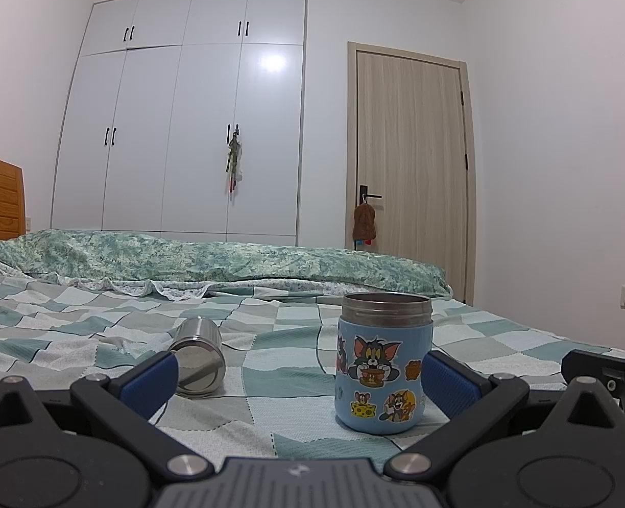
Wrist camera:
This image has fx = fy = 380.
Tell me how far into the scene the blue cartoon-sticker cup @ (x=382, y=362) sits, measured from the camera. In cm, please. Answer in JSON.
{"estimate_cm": 28.0}
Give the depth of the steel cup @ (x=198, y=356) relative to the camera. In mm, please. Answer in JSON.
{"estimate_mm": 353}
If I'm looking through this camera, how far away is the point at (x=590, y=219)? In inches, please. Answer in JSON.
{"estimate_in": 56.7}
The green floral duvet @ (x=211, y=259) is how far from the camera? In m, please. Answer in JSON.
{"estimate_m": 1.188}
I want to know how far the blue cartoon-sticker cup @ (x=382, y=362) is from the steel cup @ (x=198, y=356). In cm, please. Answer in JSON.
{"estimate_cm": 18.2}
